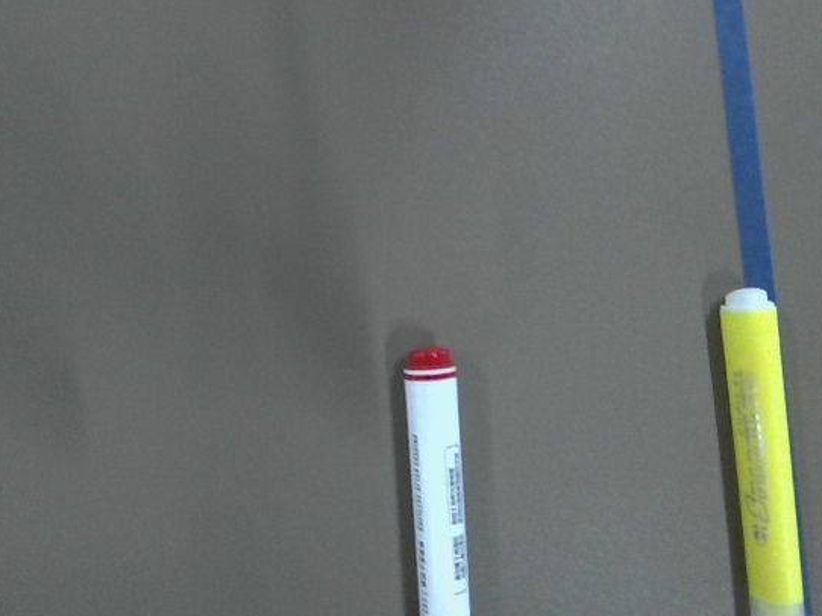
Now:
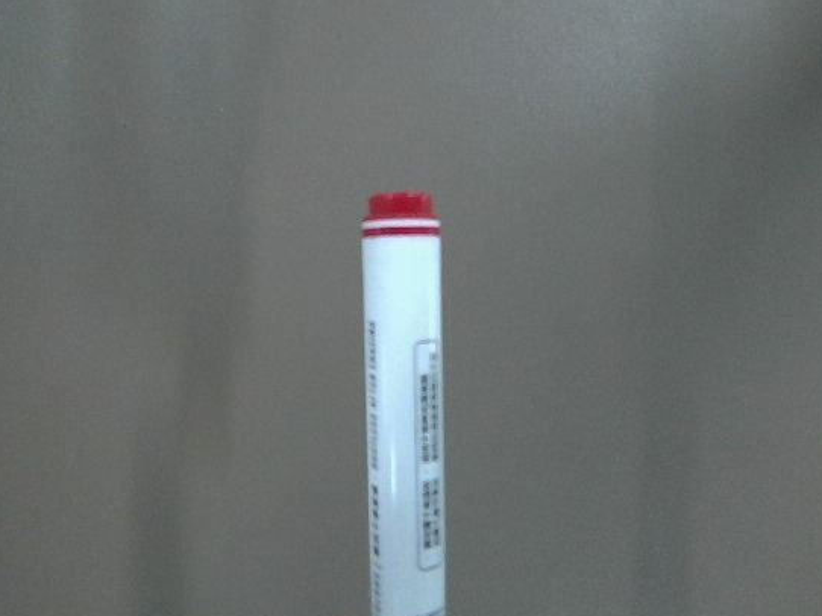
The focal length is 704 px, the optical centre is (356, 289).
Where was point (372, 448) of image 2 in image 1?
moved
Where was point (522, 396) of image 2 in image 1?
[115, 187]
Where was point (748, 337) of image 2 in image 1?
[405, 53]
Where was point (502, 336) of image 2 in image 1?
[71, 113]
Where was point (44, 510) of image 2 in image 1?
out of view
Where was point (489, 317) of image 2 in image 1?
[47, 92]
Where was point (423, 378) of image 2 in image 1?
moved
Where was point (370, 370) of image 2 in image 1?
moved
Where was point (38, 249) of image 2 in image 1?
out of view
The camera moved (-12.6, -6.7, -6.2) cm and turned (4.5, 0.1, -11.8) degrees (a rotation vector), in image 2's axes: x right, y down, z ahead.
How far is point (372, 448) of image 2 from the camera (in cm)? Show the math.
In image 1: it moved, so can't triangulate
Depth by eye ≈ 12.7 cm
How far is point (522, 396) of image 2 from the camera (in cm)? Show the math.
In image 1: (115, 187)
Lens distortion: small
With the camera's turn undone = (115, 187) rotated by (-4.5, -0.1, 11.8) degrees = (136, 196)
Disparity in x = 136 - 522 = -386 px
Pixels from centre = 136 - 356 = -220 px
Depth = (focal length × move right - pixels from centre × move ahead) / disparity = (704 × (-12.6) - (-220) × (-6.2)) / (-386) = (-8870.4 - 1364) / (-386) = -10234.4 / (-386) = 26.5 cm
